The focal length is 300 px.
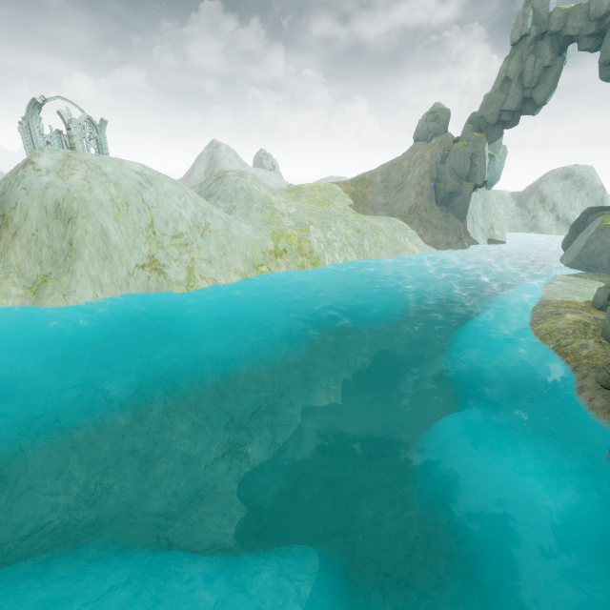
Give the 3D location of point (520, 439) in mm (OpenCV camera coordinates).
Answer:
(8803, 5500, 12438)

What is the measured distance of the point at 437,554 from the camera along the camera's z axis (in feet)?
36.9

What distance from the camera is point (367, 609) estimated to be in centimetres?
937

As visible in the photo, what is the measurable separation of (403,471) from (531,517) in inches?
219

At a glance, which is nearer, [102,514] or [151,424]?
[102,514]

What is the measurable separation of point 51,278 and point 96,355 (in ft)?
19.2

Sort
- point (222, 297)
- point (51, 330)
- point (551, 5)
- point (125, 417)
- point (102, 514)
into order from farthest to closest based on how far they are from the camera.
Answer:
point (551, 5), point (222, 297), point (51, 330), point (125, 417), point (102, 514)

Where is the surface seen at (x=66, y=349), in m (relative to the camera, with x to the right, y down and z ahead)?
(-13.97, 2.59, 17.84)

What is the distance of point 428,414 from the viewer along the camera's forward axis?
68.1 feet

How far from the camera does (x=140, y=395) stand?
17.2 meters

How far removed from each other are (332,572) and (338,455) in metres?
8.18

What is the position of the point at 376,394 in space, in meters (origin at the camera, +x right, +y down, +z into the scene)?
(5.83, 7.32, 25.05)

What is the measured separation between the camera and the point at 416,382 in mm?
24594

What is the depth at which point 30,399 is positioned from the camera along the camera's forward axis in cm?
1495

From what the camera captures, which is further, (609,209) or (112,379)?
(609,209)

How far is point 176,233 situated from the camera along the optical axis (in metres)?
23.3

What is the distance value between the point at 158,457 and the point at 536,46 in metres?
58.6

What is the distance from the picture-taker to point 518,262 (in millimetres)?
49812

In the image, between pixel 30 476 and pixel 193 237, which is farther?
pixel 193 237

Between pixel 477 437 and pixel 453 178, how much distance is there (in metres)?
38.9

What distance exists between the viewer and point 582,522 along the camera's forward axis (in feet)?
29.6

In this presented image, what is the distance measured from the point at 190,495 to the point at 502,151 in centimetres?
5723

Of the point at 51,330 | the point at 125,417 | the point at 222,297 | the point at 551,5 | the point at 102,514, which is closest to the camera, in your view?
the point at 102,514
